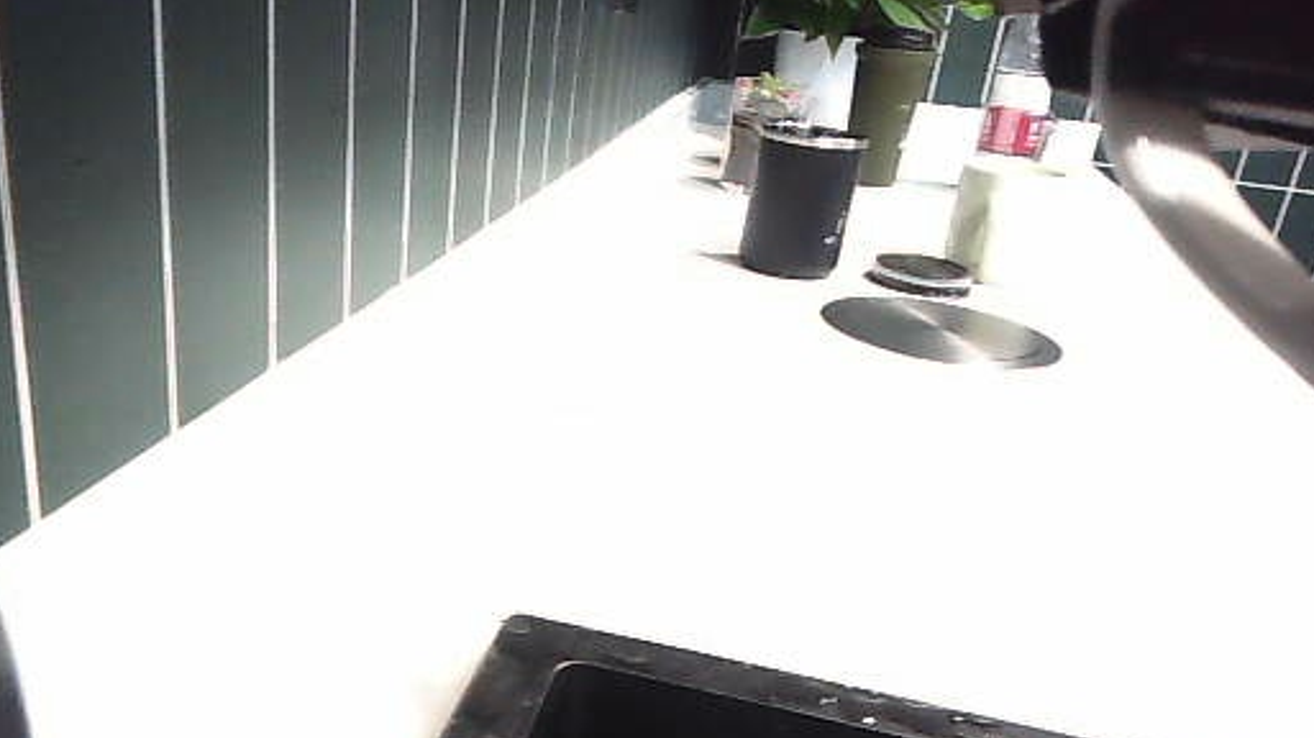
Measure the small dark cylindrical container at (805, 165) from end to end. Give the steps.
Real size ≈ 11.3 cm
Edges: (788, 274), (815, 128)
Apparent size = √((815 - 788)² + (274 - 128)²) = 148 px
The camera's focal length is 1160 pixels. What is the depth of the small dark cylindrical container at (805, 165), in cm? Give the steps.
Distance = focal length × real size / apparent size = 1160 × 11.3 / 148 = 88.6 cm
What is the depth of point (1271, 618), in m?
0.491
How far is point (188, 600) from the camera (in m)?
0.416
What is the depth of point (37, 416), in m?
0.330
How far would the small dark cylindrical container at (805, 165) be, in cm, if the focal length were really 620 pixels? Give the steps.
Distance = focal length × real size / apparent size = 620 × 11.3 / 148 = 47.3 cm
